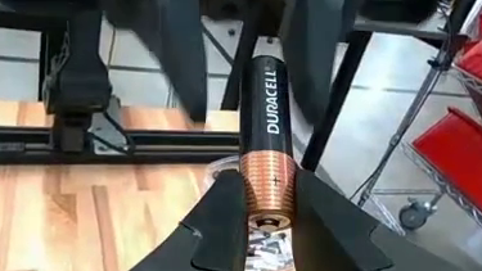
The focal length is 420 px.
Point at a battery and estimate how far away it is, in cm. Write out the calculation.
Location: (267, 138)
Endpoints: (241, 144), (291, 144)
Apparent size = 291 − 241 = 50 px
Real size ≈ 1.3 cm
Distance from the camera = focal length × real size ÷ apparent size = 420 × 1.3 ÷ 50 = 10.9 cm
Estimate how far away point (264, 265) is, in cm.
55.0
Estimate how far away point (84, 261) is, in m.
0.491
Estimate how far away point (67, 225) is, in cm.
53.3
